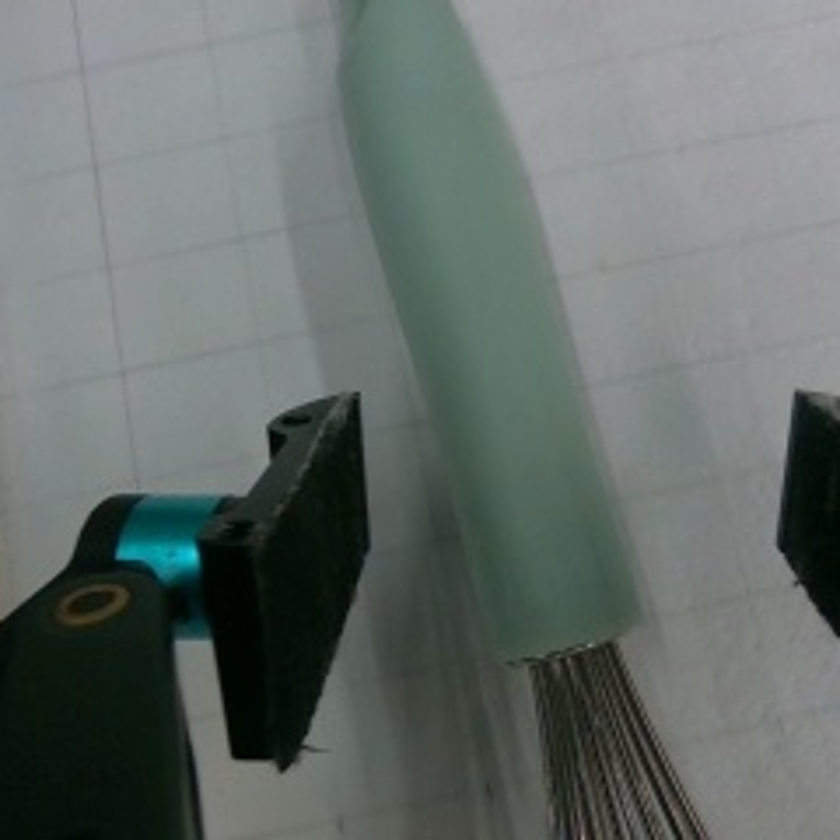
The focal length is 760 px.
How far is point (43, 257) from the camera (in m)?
0.135
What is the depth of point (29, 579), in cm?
12.6
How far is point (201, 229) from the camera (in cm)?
13.5
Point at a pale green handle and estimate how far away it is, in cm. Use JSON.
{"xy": [453, 215], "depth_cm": 12.3}
